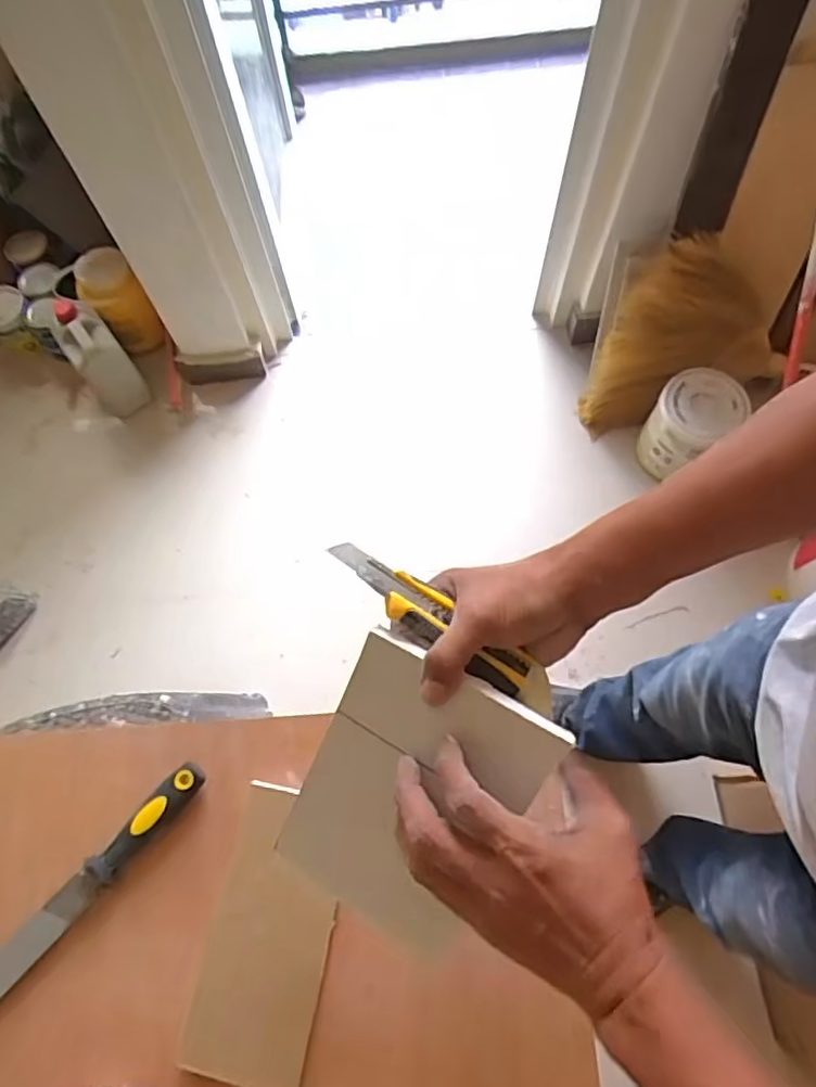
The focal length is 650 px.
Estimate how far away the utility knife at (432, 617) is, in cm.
42.2
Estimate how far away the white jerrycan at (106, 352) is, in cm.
152.8
